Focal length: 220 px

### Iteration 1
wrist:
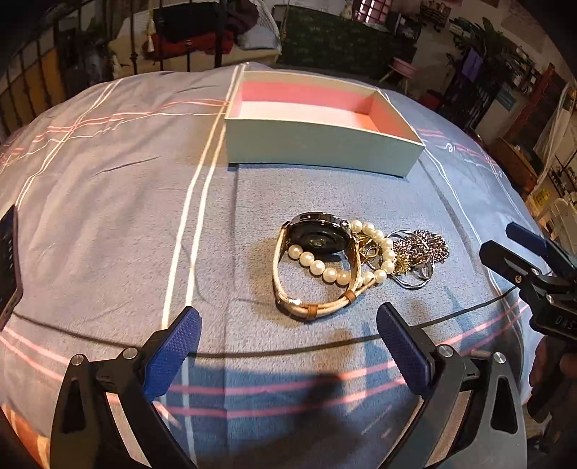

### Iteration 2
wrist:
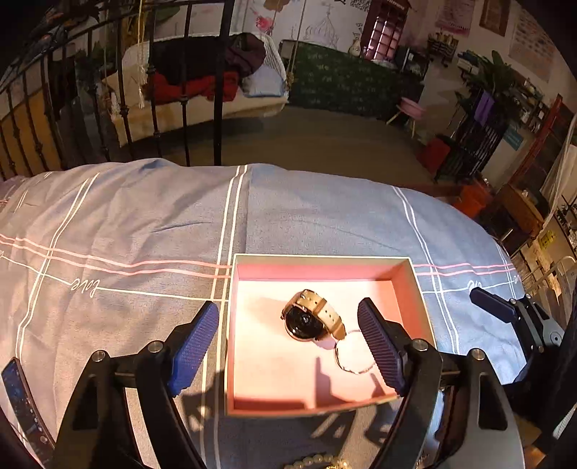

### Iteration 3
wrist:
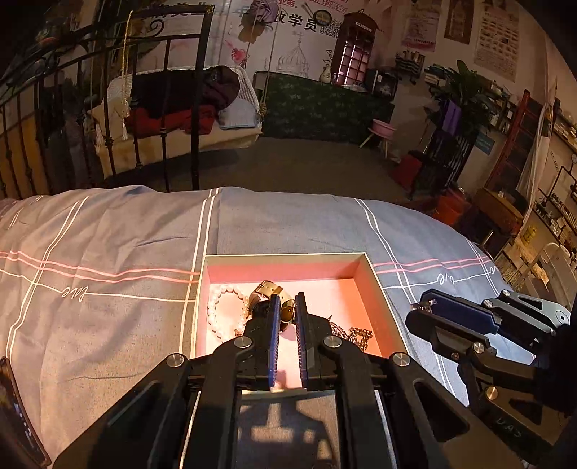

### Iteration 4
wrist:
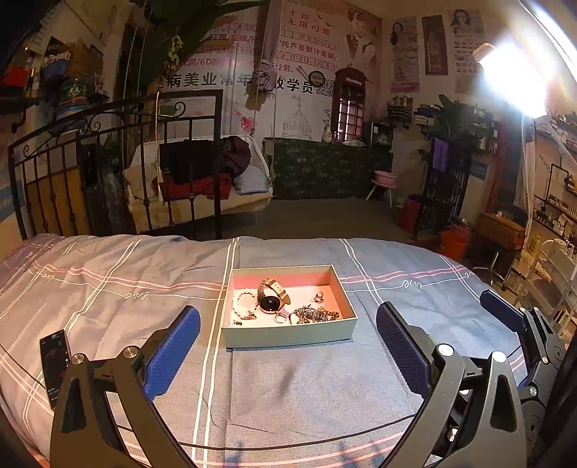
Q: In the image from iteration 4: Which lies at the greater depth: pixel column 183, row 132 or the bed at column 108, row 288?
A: Looks like pixel column 183, row 132.
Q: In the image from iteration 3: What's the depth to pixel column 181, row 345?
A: Depth: 20.3 centimetres.
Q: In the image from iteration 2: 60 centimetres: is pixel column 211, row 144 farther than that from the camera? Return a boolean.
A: true
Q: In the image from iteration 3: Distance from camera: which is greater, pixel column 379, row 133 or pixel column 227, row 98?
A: Pixel column 379, row 133 is further.
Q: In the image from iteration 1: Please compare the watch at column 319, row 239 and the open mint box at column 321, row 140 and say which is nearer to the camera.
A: The watch.
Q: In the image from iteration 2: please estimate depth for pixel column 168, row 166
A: 36.1 centimetres or so.
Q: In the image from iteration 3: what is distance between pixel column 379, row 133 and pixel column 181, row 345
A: Somewhere around 292.5 centimetres.
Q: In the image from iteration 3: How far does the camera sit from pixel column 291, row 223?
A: Somewhere near 37.2 centimetres.
